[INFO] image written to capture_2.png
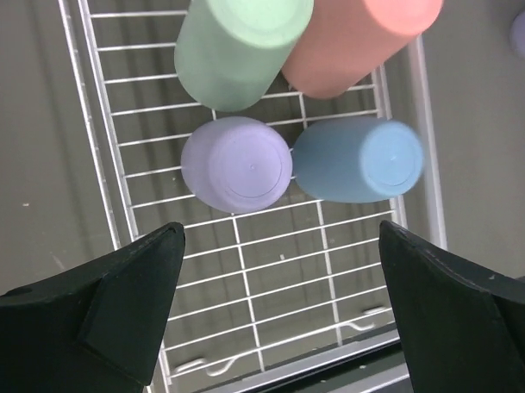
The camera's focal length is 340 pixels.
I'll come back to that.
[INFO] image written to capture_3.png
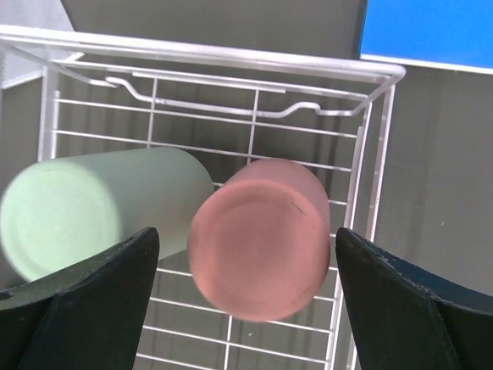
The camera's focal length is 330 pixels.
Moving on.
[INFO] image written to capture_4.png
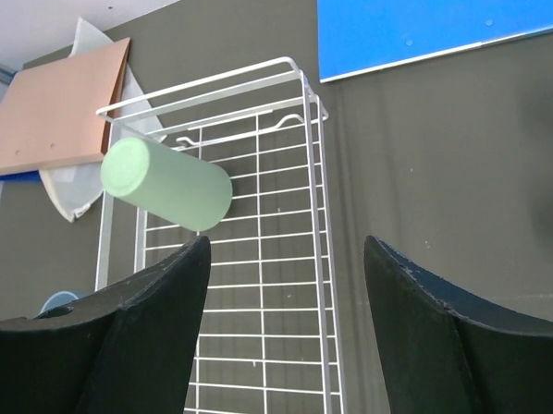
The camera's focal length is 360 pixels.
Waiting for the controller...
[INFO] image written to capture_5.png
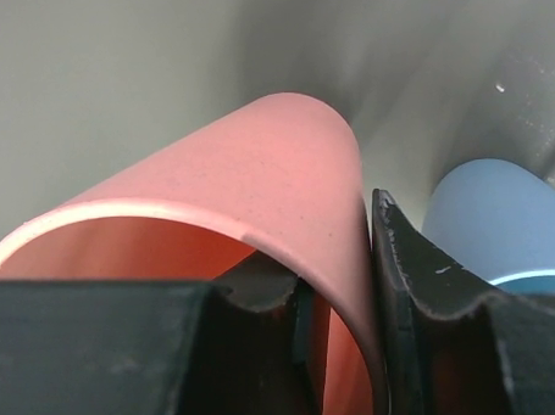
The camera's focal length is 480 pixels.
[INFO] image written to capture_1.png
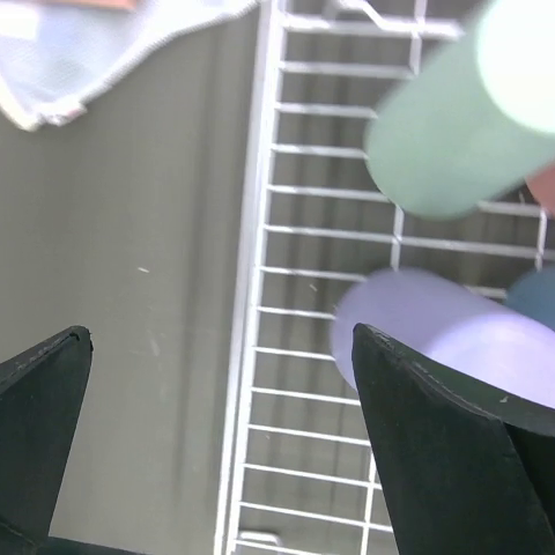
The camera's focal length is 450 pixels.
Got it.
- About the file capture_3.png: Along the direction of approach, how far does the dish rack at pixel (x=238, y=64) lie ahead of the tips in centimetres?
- 11.1 cm ahead.
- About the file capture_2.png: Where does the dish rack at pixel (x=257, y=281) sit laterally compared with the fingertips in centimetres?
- My estimate is 2.4 cm left.
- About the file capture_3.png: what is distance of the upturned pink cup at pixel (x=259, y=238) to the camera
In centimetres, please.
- Around 13.4 cm.
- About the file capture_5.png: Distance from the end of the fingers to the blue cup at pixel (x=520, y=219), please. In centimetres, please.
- approx 5.5 cm
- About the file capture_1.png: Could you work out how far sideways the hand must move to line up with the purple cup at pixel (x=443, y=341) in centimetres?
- Approximately 7.9 cm right.
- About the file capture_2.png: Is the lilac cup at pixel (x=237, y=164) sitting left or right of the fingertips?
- Pretty sure it's left.
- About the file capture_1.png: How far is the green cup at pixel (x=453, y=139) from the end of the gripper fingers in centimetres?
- Roughly 13.0 cm.
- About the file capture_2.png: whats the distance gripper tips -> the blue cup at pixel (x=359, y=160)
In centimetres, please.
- 9.9 cm from the fingertips.
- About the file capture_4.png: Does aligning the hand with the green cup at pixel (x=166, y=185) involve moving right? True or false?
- false
